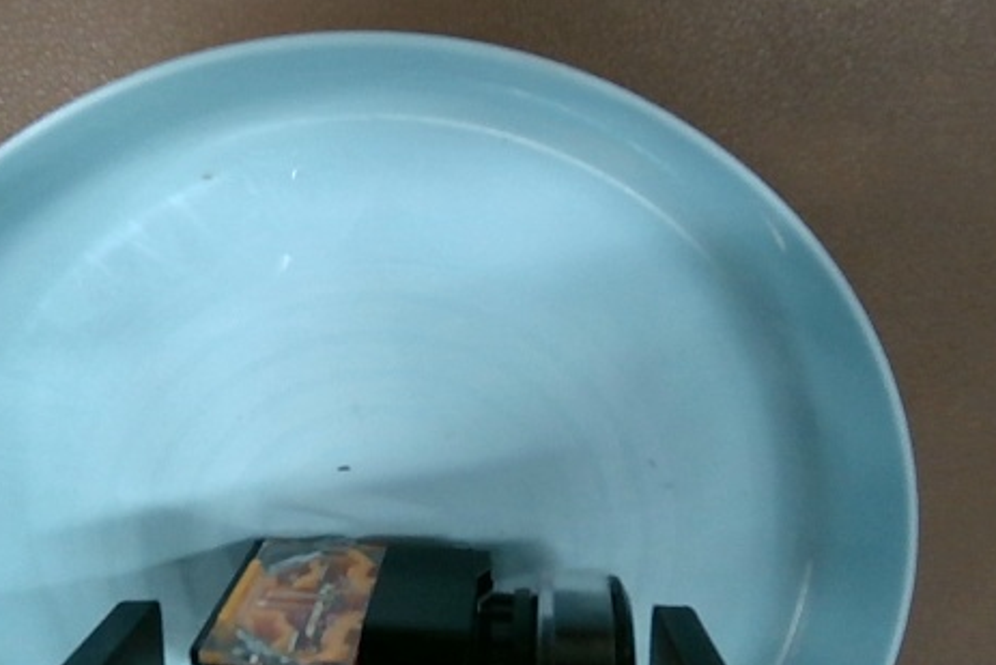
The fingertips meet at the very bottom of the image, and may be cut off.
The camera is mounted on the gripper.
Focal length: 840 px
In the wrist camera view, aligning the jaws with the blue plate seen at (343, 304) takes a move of 0.9 cm left and 6.9 cm up.
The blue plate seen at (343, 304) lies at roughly 14.0 cm from the camera.
